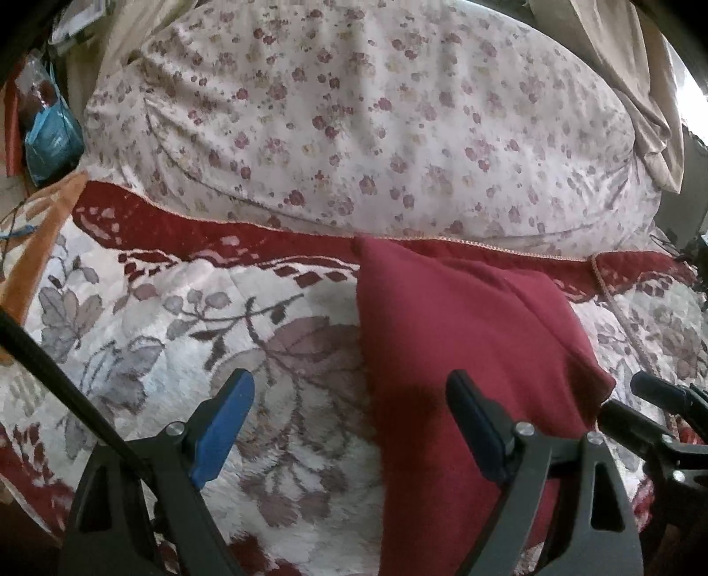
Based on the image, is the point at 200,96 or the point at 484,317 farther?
the point at 200,96

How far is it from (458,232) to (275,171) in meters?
0.313

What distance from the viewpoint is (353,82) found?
34.6 cm

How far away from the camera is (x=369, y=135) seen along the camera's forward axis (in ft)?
1.229

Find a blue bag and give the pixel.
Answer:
(51, 142)

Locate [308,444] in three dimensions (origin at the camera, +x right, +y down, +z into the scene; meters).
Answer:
(-0.028, 0.098, 0.161)

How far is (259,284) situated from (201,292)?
0.066 m

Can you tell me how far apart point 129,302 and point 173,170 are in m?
0.269

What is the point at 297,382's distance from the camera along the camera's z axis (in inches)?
7.73

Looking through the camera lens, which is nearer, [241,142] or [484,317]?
[484,317]

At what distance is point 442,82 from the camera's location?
347mm

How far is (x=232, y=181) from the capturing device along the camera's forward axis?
389 millimetres

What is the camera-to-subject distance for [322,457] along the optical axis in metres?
0.155

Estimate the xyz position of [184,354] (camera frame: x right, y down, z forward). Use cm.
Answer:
(-14.4, 4.9, 20.1)

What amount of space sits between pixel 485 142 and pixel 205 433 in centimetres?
53.3

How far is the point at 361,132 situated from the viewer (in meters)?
0.374

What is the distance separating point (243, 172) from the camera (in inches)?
15.18

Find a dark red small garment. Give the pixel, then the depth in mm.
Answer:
(465, 355), 142 mm

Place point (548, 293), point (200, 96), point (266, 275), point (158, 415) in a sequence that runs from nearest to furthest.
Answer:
point (158, 415), point (548, 293), point (266, 275), point (200, 96)
